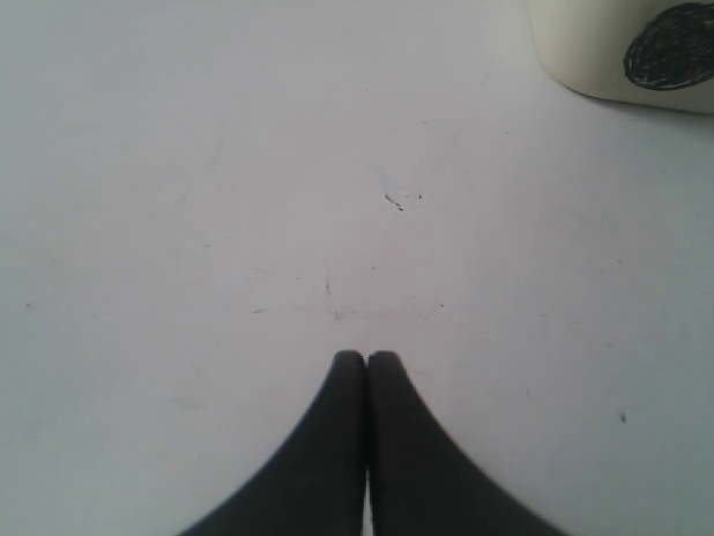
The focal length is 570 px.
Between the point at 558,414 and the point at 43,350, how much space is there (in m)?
0.230

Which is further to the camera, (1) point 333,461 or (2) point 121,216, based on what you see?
(2) point 121,216

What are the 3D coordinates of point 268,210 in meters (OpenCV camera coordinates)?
(-0.051, -0.033, 0.326)

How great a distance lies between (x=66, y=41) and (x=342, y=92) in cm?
19.6

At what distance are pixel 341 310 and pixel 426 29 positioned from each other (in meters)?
0.278

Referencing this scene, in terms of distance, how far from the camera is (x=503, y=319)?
0.299m

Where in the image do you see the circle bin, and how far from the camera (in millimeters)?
(638,41), 391 millimeters

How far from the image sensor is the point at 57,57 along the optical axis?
383 mm

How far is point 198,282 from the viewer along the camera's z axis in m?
0.286

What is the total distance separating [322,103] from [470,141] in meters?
0.105

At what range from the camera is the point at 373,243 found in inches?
12.68

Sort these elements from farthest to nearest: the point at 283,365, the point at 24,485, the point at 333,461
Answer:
the point at 283,365 > the point at 24,485 > the point at 333,461

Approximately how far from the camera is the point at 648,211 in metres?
0.366

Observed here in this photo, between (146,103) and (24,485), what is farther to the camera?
(146,103)

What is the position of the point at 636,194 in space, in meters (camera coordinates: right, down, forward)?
(0.183, -0.048, 0.374)

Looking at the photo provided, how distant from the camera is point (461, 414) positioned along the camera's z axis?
258 millimetres

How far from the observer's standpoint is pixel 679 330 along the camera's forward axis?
0.311 meters

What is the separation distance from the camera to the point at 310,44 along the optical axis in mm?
426
